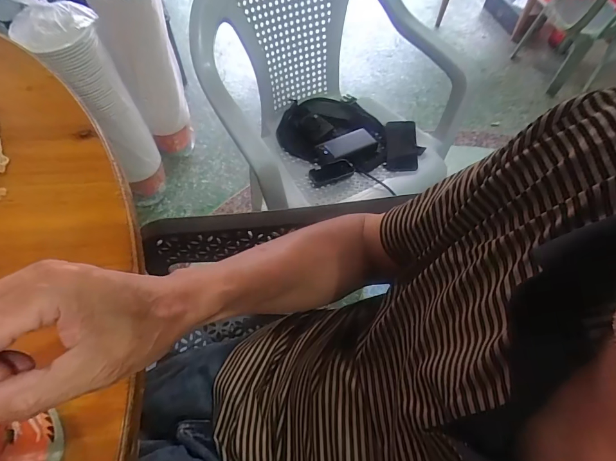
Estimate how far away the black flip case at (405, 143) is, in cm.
92.3
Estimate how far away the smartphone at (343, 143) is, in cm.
94.4
